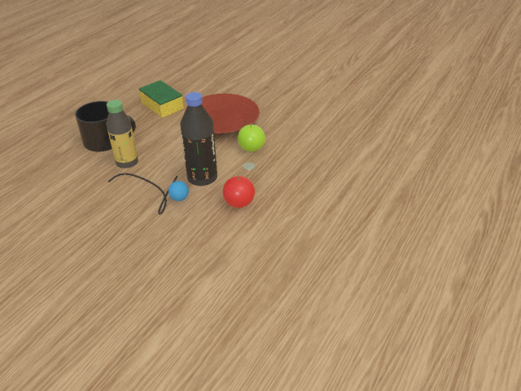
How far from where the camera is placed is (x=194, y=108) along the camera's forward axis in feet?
3.21

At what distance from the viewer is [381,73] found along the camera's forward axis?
4.690 feet

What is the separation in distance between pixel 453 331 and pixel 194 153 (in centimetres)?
55.6

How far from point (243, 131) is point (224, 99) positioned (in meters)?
0.21

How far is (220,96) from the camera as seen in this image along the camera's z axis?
1.30 m

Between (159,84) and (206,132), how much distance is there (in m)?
0.39

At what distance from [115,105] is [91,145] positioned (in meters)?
0.16

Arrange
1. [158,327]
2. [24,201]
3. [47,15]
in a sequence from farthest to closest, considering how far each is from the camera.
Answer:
[47,15]
[24,201]
[158,327]

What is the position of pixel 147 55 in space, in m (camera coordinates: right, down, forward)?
(-0.327, -0.405, 1.529)

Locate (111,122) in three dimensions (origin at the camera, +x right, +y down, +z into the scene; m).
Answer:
(-0.299, -0.146, 1.054)

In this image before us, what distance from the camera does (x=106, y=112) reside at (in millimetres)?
1203

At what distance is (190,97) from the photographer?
3.188 feet

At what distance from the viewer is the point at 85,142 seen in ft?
3.82

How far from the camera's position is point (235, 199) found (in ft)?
3.23

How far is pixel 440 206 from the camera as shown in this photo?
1017mm

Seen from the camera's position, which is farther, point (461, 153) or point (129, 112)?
point (129, 112)

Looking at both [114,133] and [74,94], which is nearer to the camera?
[114,133]
